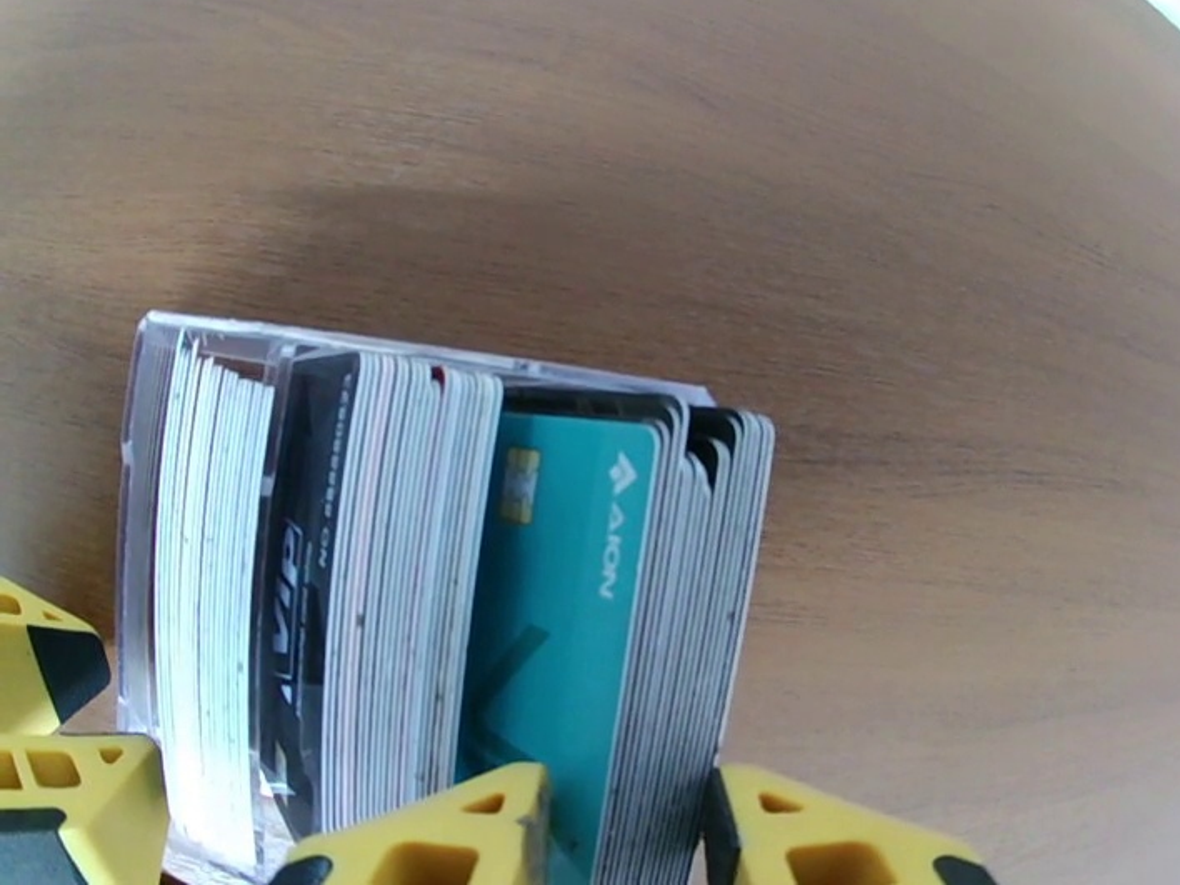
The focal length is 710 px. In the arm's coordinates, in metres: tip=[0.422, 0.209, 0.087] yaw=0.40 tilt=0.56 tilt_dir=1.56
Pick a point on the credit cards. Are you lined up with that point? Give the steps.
Credit cards: at (560, 622)
Going straight down, the gripper lands at: (673, 770)
Gap right in the picture ≈ -0.014 m
Gap up in the picture ≈ 0.022 m
Picture right, in the arm's axes = (cos(yaw), sin(yaw)) = (cos(0.40), sin(0.40)) = (0.921, 0.389)
Picture up, in the arm's axes = (-sin(yaw), cos(yaw)) = (-0.389, 0.921)
Move = gap right · picture right + gap up · picture up = -0.014 · (0.921, 0.389) + 0.022 · (-0.389, 0.921) = (-0.021, 0.015) m
Target = tip + move = (0.422, 0.209) + (-0.021, 0.015) = (0.401, 0.224) m
Length of the move = √((-0.021)² + 0.015²) = 0.026 m
Lined up (within 0.02 m)? 0.026 ≥ 0.02, so no
